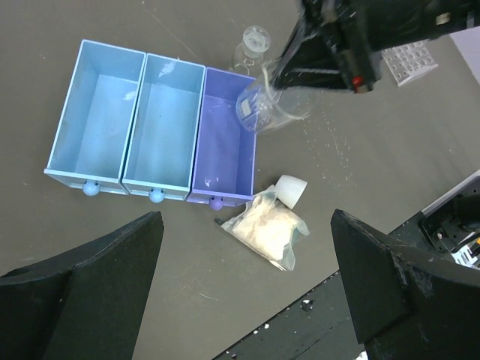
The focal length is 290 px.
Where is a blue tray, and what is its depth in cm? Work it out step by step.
Pixel: (91, 142)
Endpoints: (84, 189), (115, 47)
Apparent span = √((115 - 84)² + (189 - 47)²) = 145 px
True span ≈ 17.5 cm
Distance from the camera = focal length · true span / apparent span = 290 · 17.5 / 145 = 35.0 cm
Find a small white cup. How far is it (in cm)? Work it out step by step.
Pixel: (290, 187)
Endpoints: (276, 182), (300, 196)
Apparent span = √((300 - 276)² + (196 - 182)²) = 28 px
True span ≈ 3.8 cm
Distance from the camera = focal length · true span / apparent span = 290 · 3.8 / 28 = 39.4 cm
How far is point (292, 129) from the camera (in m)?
0.475
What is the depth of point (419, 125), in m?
0.555
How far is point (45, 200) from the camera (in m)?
0.357
